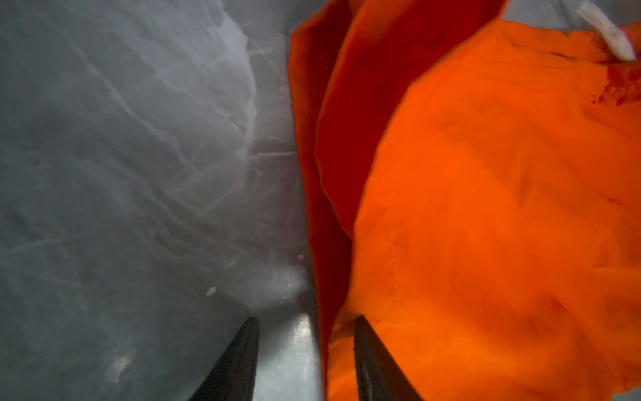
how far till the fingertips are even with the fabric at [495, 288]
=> 3.5 centimeters
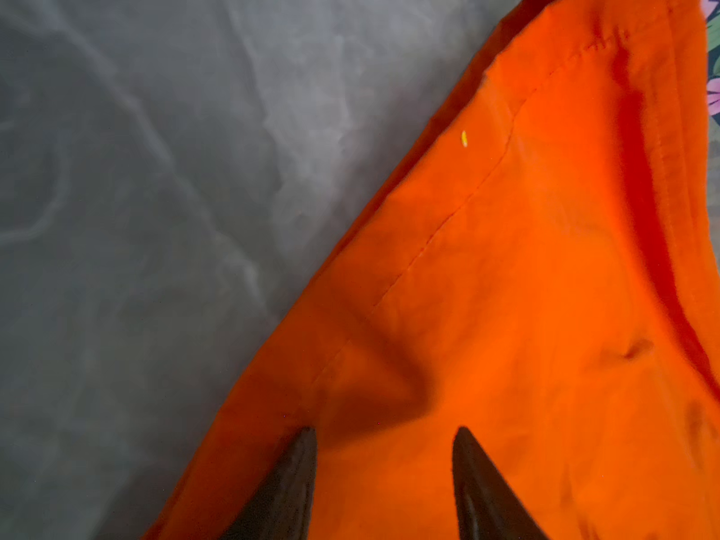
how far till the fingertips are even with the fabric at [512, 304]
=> 4.2 centimeters
